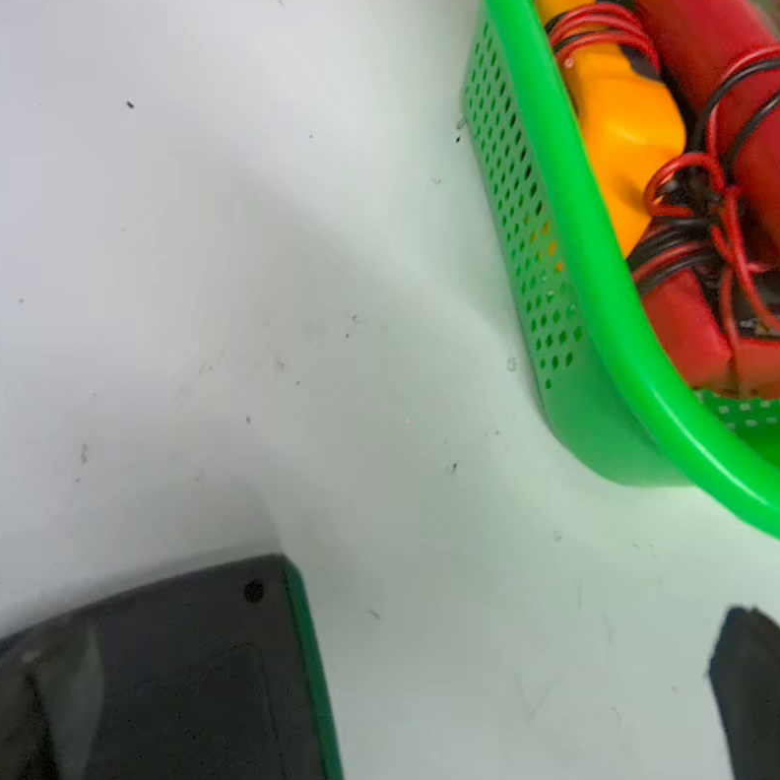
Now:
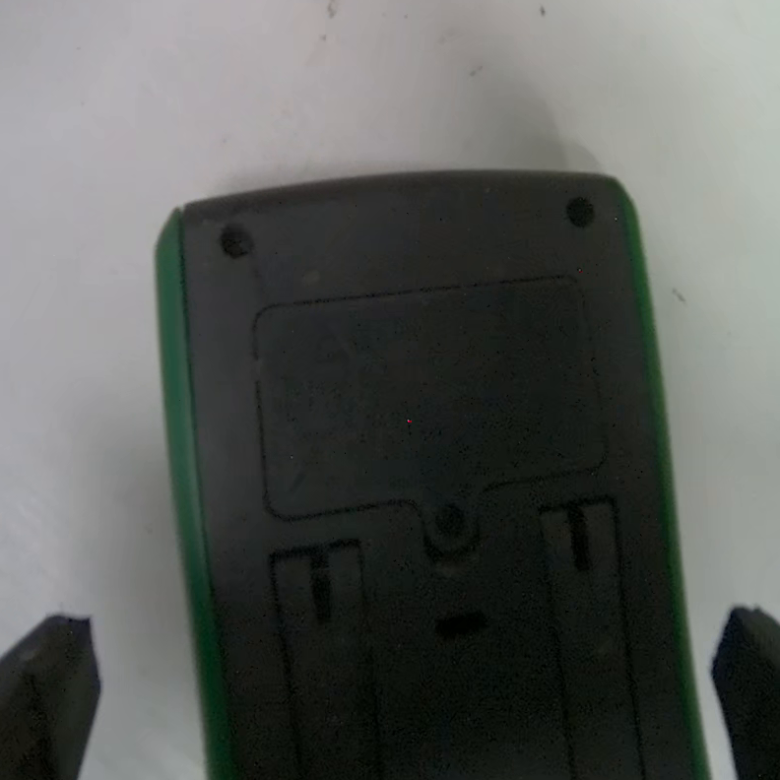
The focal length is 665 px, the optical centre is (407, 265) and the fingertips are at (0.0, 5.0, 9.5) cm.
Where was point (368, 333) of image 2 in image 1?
[94, 734]
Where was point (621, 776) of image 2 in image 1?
out of view
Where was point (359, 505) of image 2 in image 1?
out of view
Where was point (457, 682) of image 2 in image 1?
out of view
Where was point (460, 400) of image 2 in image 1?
[167, 770]
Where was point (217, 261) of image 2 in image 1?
out of view
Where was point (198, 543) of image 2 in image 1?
out of view
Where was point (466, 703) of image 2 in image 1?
out of view
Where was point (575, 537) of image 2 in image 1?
out of view
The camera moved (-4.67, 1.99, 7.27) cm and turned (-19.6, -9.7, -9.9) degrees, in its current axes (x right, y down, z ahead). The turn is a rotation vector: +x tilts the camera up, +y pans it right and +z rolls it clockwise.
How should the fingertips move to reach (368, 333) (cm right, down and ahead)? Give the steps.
In image 1: (94, 734)
Lens distortion: small
With the camera's turn undone = (94, 734) rotated by (19.6, 9.7, 9.9) degrees = (212, 396)
Disparity in x = 212 − 368 = -156 px
Pixels from centre = 212 − 407 = -195 px
Depth = (focal length × move right − pixels from centre × move ahead) / disparity = (665 × (-4.67) − (-195) × 7.27) / (-156) = (-3105.55 − (-1417.65)) / (-156) = -1687.9 / (-156) = 10.8 cm
Right of the camera = (x − centre x) × depth / focal length = (368 − 407) × 10.8 / 665 = -0.6 cm
Down from the camera = (y − centre y) × depth / focal length = (333 − 265) × 10.8 / 665 = 1.1 cm
Offset = (right, down, depth) − fingertips = (-0.6, 1.1, 10.8) − (0.0, 5.0, 9.5) = (-0.6, -3.9, 1.3) cm
Is that point where the fingertips would close? no
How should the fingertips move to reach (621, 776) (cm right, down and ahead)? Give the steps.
In image 1: out of view, so can't triangulate
Depth by eye ≈ 10.4 cm
Right of the camera ≈ 3.4 cm
Down from the camera ≈ 7.5 cm
Offset = (right, down, depth) − fingertips = (3.4, 7.5, 10.4) − (0.0, 5.0, 9.5) = (3.4, 2.5, 0.9) cm
Is that point where the fingertips would close? no
